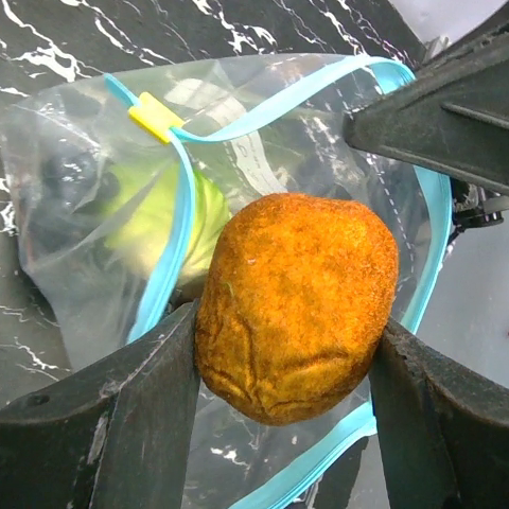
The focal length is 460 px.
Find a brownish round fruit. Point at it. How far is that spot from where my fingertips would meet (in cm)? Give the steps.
Where the fingertips would meet: at (284, 317), depth ≈ 14.9 cm
Brownish round fruit: at (303, 270), depth ≈ 11.0 cm
Forward = object depth − fingertip depth = 11.0 − 14.9 = -3.9 cm
Right of the fingertips ≈ 0.5 cm
Down from the fingertips ≈ -1.6 cm
Total distance = √(forward² + right² + down²) = √((-3.9)² + 0.5² + (-1.6)²) = 4.2 cm
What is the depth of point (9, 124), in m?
0.304
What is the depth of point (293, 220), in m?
0.116
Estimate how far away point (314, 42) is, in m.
0.517
